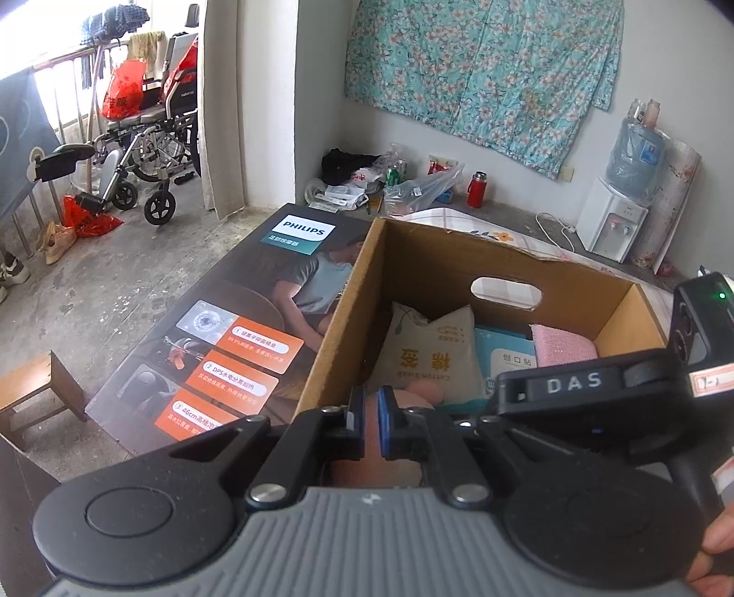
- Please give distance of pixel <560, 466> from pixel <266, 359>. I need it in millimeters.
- I'd say 364 millimeters.
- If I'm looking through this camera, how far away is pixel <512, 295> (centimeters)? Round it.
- Its depth is about 34 centimeters.
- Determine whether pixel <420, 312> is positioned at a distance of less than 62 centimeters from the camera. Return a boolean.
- true
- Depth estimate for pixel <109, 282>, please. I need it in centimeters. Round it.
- 106 centimeters, roughly.
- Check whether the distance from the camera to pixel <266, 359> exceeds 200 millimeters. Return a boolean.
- true
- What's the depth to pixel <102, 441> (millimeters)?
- Pixel <102, 441> sits about 659 millimeters away.
